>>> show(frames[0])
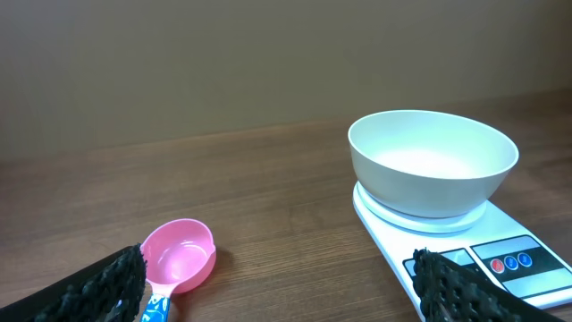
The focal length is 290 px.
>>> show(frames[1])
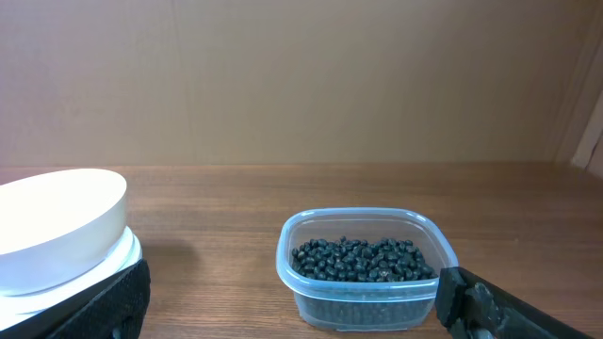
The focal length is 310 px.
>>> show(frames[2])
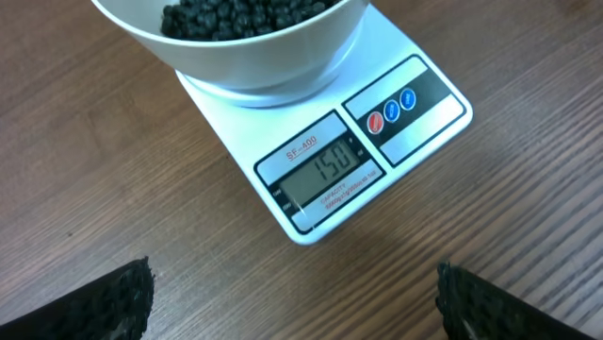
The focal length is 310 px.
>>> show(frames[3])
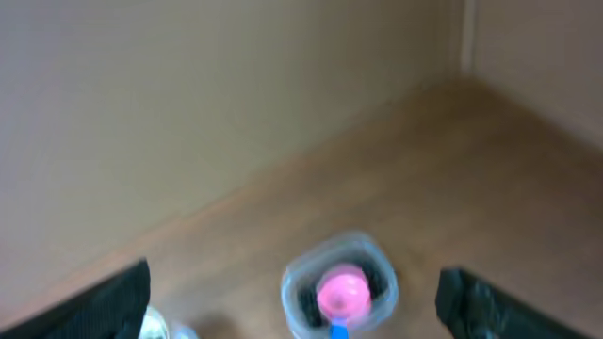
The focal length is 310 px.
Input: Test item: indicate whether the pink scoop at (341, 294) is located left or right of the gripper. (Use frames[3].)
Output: right
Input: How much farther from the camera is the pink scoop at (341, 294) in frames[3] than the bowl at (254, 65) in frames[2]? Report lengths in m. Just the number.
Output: 0.296
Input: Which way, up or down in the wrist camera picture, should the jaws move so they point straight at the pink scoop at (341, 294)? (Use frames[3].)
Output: down
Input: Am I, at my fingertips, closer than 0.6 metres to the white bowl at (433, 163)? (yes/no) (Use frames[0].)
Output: Yes
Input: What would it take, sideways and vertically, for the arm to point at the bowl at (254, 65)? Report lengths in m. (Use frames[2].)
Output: 0.023 to the left; 0.053 up
